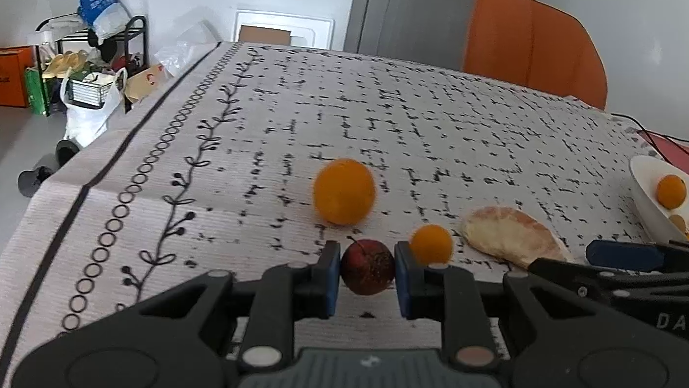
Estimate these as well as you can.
If a curtain were drawn across the photo starting from the right edge, would the white plate at pixel (646, 169) be hidden before the centre is? Answer in JSON. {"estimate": "yes"}
A point further along the ray from the yellow fruit at pixel (670, 191) past the orange fruit at pixel (344, 186) lies on which side of the orange fruit at pixel (344, 186), left or right? Answer in JSON. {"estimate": "left"}
Sorting the image centre and the yellow fruit at pixel (670, 191) by x descending, which comes first, the object or the centre? Answer in JSON. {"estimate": "the object"}
If the image were rotated a full 360 degrees, which side would the white plate at pixel (646, 169) be on, left or right? Answer in JSON. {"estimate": "right"}
Suppose one were moved onto the camera's line of sight to the other, both keeping their distances. Which of the yellow fruit at pixel (670, 191) or the orange fruit at pixel (344, 186) would be blocked? Answer in JSON. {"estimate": "the yellow fruit"}
If the items were listed from top to bottom as they appear in the image, would the red fruit at pixel (368, 261) come after the orange fruit at pixel (344, 186)? Answer in JSON. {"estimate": "yes"}
